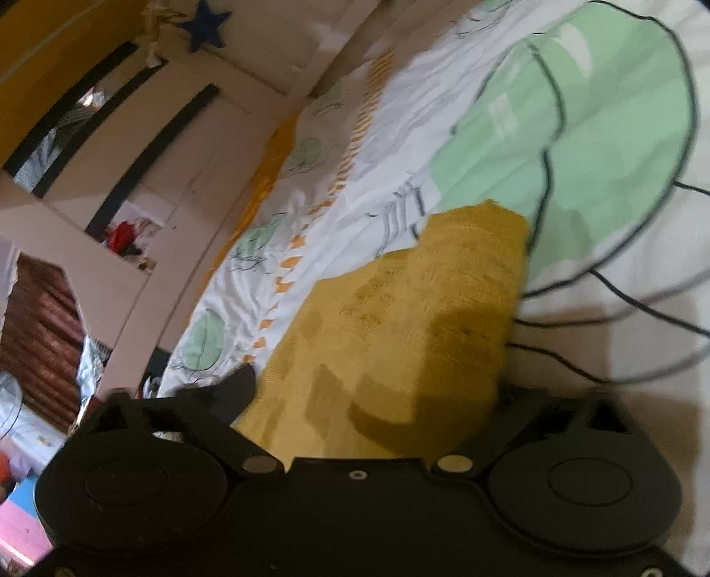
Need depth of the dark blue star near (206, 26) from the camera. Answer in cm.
87
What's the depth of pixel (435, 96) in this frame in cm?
38
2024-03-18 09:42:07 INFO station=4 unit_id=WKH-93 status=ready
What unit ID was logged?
The logged unit ID is WKH-93.
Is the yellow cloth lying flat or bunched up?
Partly bunched up
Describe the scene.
A black gripper is close to a mustard-yellow cloth lying on white bedding printed with green shapes and black lines. The view is tilted, with pale slatted woodwork, a star decoration and a reddish-brown corrugated surface in the background.
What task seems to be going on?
Handling a cloth on a bed
